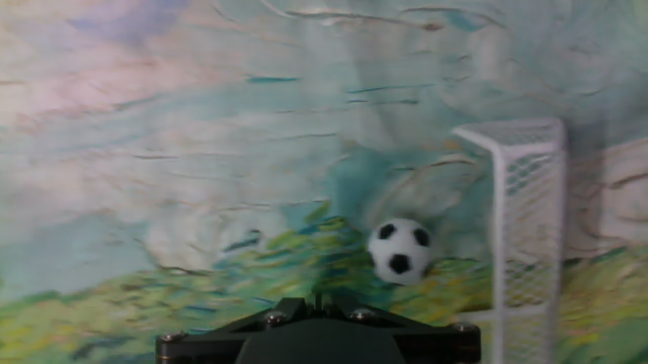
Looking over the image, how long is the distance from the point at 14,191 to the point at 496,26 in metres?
0.260

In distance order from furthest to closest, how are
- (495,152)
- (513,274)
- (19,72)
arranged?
(513,274)
(19,72)
(495,152)

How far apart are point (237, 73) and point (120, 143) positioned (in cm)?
7.0

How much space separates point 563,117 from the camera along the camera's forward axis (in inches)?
9.43

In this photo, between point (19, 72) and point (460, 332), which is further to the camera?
point (19, 72)

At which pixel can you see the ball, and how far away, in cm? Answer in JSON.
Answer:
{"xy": [399, 251], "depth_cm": 22.2}

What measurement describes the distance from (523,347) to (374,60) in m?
0.182

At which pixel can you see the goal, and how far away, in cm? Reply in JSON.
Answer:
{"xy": [527, 218], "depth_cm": 25.2}

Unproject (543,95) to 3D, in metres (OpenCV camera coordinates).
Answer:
(0.111, -0.042, 0.237)

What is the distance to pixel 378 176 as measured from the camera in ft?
0.798

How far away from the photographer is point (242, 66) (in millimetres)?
228

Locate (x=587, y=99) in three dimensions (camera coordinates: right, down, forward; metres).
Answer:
(0.135, -0.041, 0.238)

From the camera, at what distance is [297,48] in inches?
8.94

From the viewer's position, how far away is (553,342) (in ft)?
0.882

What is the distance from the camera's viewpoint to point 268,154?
0.783ft

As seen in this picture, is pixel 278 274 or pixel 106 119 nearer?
pixel 106 119

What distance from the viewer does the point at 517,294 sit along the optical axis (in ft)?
0.854

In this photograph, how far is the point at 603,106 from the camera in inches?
9.40

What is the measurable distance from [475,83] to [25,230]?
0.247 meters
